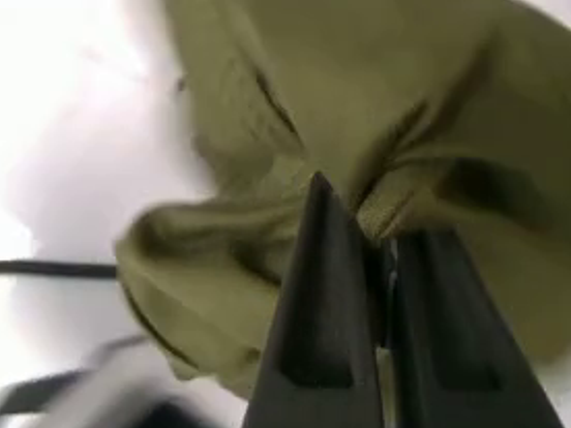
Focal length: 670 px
The distance from the camera to the spot at [9, 238] is 106 centimetres.
In this image, the depth of the spot at [48, 67] is roughly 113 centimetres.
From where the picture was taken, the spot at [158, 162] is about 104 centimetres away.
Comparing how far the spot at [143, 400] and the spot at [85, 282] are from the camera, the nearer is the spot at [143, 400].
From the viewpoint of this photo, the spot at [96, 36] is 113 centimetres away.
A string stretched from the spot at [96, 36] to the spot at [143, 400] would measure 68 centimetres.
